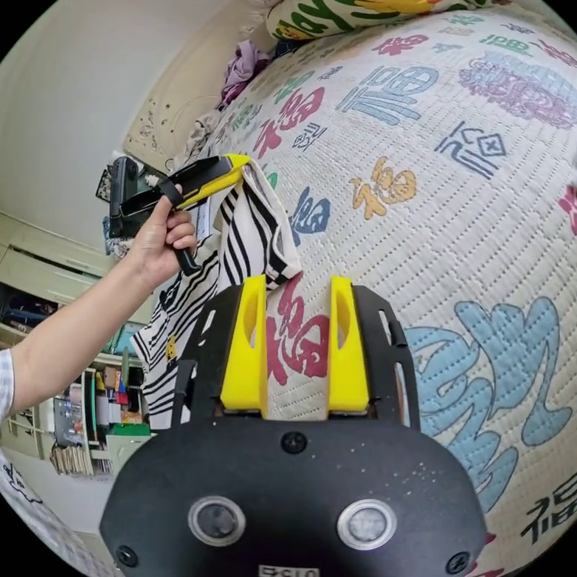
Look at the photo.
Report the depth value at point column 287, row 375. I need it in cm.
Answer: 19.9 cm
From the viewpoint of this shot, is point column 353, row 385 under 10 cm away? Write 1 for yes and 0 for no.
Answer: 1
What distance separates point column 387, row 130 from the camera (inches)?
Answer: 6.7 in
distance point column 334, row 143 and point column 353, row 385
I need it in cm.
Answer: 27.2 cm
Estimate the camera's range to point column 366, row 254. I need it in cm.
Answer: 16.3 cm
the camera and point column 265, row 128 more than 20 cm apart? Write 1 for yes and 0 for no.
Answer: 1
